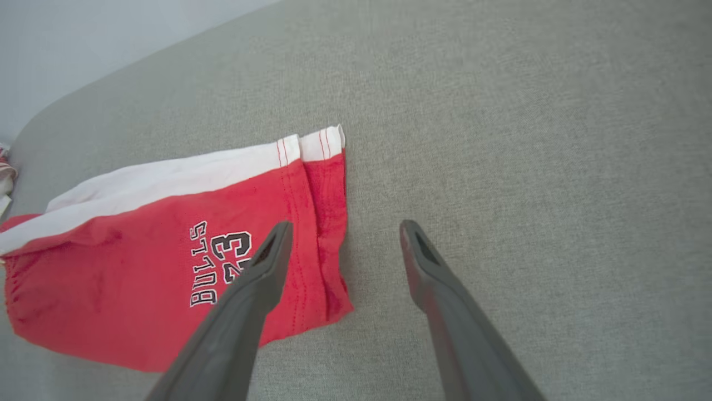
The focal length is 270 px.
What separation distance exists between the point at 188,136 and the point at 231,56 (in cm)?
11.1

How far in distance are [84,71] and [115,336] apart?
2.292 ft

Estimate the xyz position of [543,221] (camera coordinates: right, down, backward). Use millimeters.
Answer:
(113, 13, -159)

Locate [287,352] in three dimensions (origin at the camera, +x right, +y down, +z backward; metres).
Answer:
(-0.044, 0.102, -0.180)

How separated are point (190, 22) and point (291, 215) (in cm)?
55.1

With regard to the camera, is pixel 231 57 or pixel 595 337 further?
pixel 231 57

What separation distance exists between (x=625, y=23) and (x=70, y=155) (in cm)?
57.4

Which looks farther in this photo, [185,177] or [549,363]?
[185,177]

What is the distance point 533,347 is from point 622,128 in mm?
145

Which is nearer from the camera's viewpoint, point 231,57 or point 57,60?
point 231,57

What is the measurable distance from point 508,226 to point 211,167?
0.713 ft

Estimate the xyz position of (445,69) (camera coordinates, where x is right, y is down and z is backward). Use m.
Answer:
(0.072, -0.102, -0.211)

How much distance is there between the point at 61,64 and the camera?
0.561 metres

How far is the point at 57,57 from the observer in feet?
1.788

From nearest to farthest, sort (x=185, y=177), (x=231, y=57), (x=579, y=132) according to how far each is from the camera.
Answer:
(x=579, y=132)
(x=185, y=177)
(x=231, y=57)

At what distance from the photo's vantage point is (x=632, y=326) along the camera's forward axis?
0.133 m

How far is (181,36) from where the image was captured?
528 mm

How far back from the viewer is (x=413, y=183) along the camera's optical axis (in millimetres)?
185

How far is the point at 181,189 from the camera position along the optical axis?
209 millimetres

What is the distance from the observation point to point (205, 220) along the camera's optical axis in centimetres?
19.1

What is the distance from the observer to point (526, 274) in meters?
0.154

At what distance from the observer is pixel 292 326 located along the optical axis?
0.532ft

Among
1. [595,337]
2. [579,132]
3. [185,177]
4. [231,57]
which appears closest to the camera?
[595,337]
